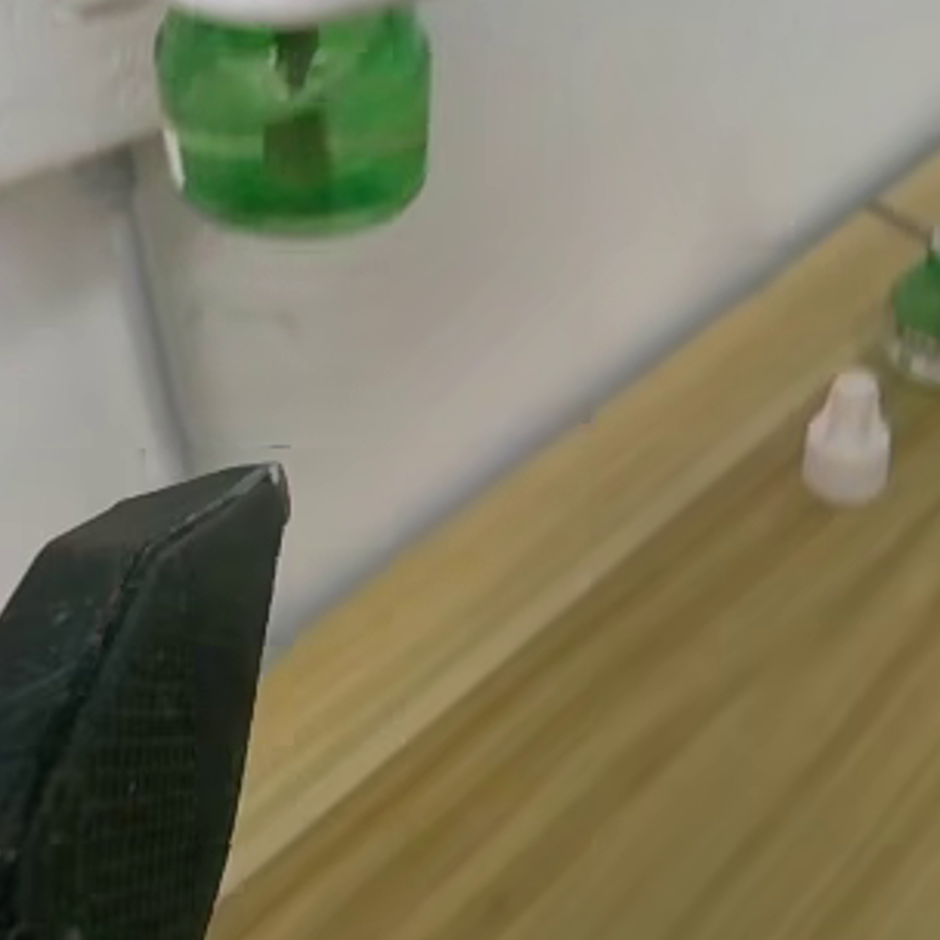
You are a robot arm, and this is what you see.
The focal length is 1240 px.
- Tell me how far into the scene the small white cap at pixel (848, 446) sits, measured from the camera. (in centimeters) Reply in plain English.
- The small white cap at pixel (848, 446) lies at roughly 38.1 cm from the camera.
- the small white cap at pixel (848, 446), width
(in centimeters) Reply in plain English.
- The true width of the small white cap at pixel (848, 446) is 2.5 cm.
